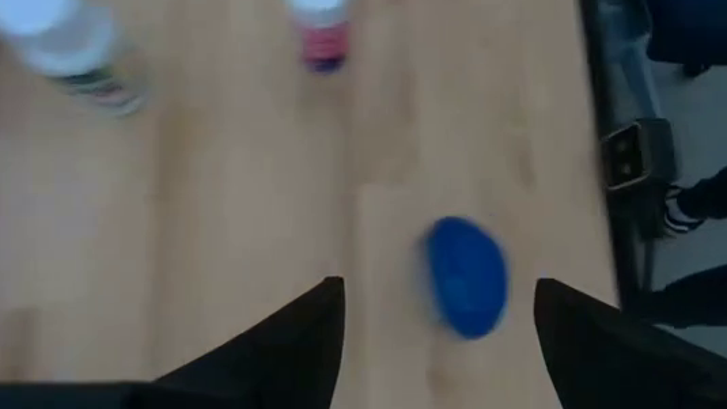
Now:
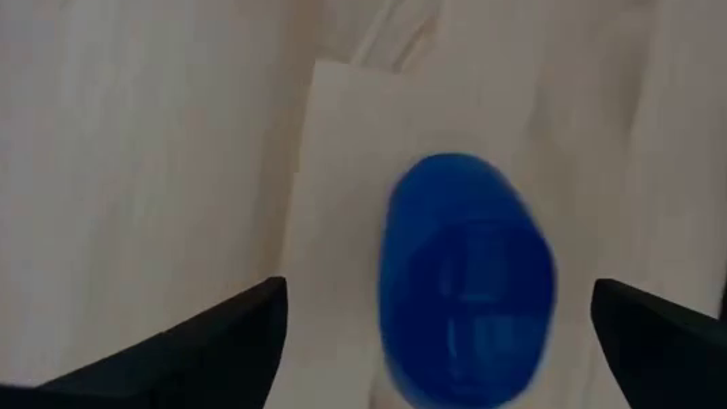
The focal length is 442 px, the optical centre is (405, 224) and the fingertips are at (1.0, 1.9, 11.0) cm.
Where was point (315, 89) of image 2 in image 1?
[360, 201]
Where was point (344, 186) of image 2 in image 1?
[391, 252]
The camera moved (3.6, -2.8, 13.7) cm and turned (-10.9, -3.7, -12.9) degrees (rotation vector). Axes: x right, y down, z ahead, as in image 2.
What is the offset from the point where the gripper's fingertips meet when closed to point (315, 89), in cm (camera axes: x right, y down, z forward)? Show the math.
Same point in image 1: (360, 201)
Lens distortion: small
Corrected for the turn = (360, 201) rotated by (10.9, 3.7, 12.9) degrees = (404, 109)
Shift in x = 404 - 315 = 89 px
Pixels from centre = 404 - 405 = -1 px
Depth = (focal length · move right - pixels from centre · move ahead) / shift = (442 · 3.6 - (-1) · 13.7) / 89 = (1591.2 - (-13.7)) / 89 = 1604.9 / 89 = 18.0 cm
Right of the camera = (x - centre x) · depth / focal length = (315 - 405) · 18.0 / 442 = -3.7 cm
Down from the camera = (y - centre y) · depth / focal length = (89 - 224) · 18.0 / 442 = -5.5 cm
From the fingertips = (right, down, depth) - fingertips = (-3.7, -5.5, 18.0) - (1.0, 1.9, 11.0) = (-4.7, -7.4, 7.0) cm
Between the fingers? no
